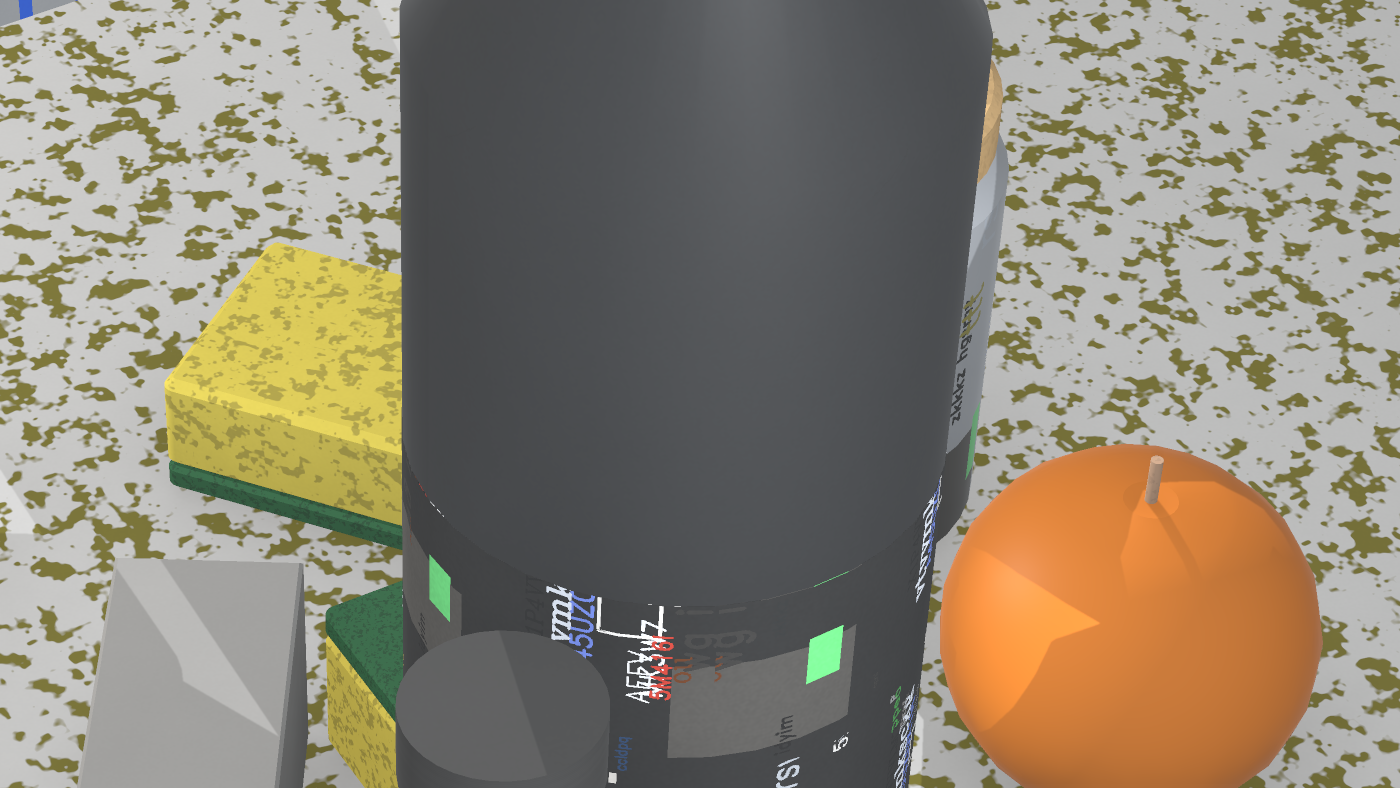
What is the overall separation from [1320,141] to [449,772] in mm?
481

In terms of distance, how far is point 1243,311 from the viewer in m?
0.891

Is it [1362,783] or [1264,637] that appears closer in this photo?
[1264,637]

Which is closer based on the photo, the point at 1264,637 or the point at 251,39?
the point at 1264,637

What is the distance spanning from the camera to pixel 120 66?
946 mm

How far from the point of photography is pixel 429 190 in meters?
0.554

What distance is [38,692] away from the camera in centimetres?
77.5

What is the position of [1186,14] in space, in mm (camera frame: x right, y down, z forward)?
(127, -99, 986)

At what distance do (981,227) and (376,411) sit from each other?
0.137 metres

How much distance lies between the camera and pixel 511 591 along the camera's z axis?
0.585 m

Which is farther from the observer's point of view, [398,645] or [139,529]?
[139,529]

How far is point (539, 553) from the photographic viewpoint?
1.891 feet

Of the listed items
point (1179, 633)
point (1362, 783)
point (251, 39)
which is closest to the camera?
point (1179, 633)

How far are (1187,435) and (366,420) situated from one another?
18.9 cm

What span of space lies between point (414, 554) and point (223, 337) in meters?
0.222

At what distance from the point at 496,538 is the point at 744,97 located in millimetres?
92

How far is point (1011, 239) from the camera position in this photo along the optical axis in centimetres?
90.8

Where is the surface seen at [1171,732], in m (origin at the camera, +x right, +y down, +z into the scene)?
(0.090, 0.064, 0.720)

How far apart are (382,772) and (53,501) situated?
0.395 ft

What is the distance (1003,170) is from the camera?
30.45 inches

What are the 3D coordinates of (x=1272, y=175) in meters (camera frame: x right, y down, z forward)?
(0.141, -0.054, 0.933)

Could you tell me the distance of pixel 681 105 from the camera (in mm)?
524

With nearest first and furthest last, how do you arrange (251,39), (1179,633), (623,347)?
1. (623,347)
2. (1179,633)
3. (251,39)
